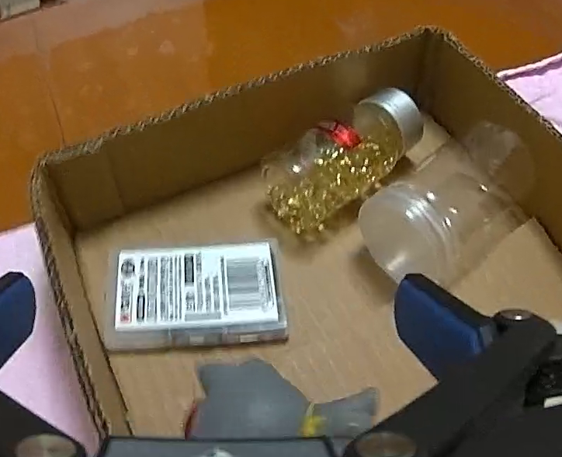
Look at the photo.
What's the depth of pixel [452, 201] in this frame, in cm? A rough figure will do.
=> The camera is 27cm from pixel [452, 201].
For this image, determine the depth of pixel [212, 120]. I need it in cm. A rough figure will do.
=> It's 31cm away.
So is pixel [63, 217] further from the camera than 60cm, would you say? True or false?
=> false
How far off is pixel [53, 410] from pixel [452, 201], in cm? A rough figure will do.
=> Somewhere around 22cm.
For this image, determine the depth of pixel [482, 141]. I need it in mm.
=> 287mm, roughly.
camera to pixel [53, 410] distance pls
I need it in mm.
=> Looks like 263mm.
